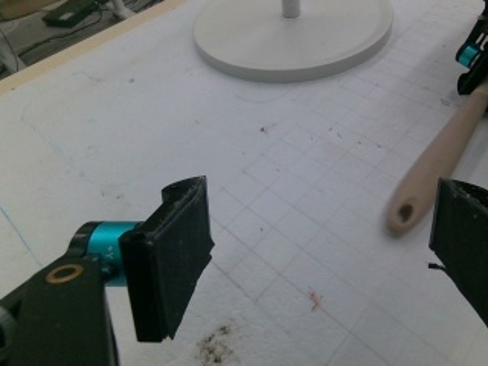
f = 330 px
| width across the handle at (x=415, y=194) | 2.1 cm |
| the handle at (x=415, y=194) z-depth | 20.2 cm |
